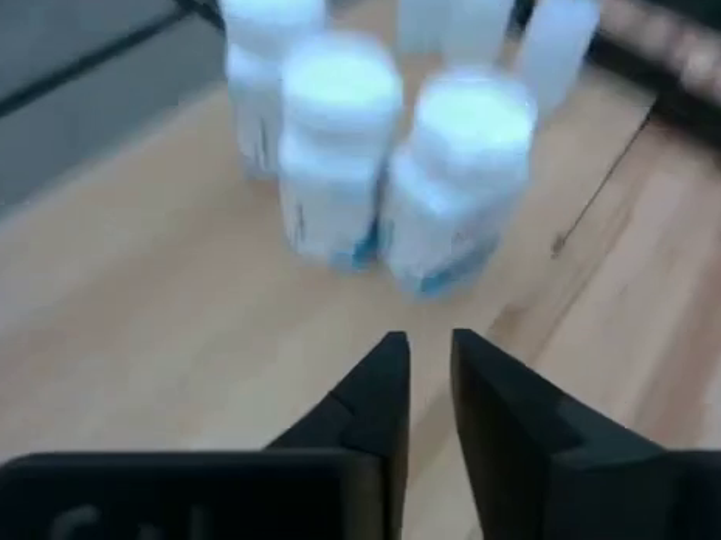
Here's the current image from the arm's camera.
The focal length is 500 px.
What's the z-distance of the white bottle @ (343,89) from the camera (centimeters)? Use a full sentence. The distance between the lens and the white bottle @ (343,89) is 17.0 cm.
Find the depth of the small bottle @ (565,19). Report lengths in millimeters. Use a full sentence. The estimated depth of the small bottle @ (565,19) from the camera is 248 mm.
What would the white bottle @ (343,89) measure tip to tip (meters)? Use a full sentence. The maximum extent of the white bottle @ (343,89) is roughly 0.094 m.
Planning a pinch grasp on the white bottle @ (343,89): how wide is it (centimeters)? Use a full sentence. The white bottle @ (343,89) is roughly 3.8 cm across.
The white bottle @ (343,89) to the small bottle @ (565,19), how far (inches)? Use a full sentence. Measured in 3D, the distance from the white bottle @ (343,89) to the small bottle @ (565,19) is 5.7 in.
